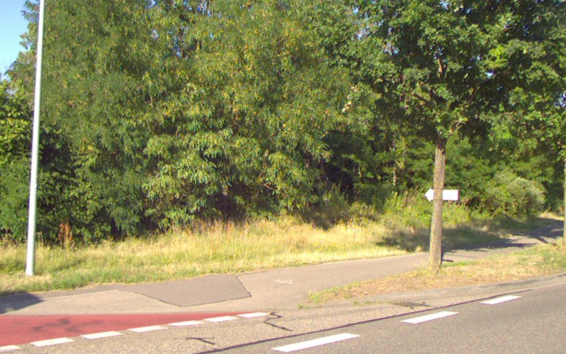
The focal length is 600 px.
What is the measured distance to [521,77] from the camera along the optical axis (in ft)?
45.9

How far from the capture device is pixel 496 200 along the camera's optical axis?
143ft

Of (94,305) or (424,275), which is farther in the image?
(424,275)

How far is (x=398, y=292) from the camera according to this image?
11468 mm

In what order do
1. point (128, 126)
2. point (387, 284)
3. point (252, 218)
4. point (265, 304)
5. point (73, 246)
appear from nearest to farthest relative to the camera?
point (265, 304) < point (387, 284) < point (73, 246) < point (128, 126) < point (252, 218)

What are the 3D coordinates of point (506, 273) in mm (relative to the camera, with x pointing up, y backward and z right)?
(-2120, -14325, 4972)

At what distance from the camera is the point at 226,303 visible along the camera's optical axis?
1036cm

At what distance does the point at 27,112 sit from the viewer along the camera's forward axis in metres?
18.7

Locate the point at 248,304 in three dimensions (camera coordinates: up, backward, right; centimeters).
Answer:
(-213, -1028, -62)

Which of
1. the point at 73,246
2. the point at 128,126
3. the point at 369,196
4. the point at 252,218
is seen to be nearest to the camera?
the point at 73,246

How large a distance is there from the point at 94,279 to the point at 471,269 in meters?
8.45

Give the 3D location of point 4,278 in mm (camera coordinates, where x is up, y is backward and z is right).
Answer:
(-1915, -11117, -5496)

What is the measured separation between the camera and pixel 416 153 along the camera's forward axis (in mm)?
38288

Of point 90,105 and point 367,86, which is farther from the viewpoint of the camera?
point 90,105

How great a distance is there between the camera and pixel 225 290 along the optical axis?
37.4ft

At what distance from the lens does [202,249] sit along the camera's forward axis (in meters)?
15.7

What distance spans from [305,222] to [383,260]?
30.3 ft

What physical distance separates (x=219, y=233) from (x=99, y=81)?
21.6 feet

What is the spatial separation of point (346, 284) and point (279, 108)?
28.5 ft

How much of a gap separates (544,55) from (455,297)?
5335mm

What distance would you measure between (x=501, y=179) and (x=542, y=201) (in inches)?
132

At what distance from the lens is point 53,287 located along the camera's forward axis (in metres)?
10.8
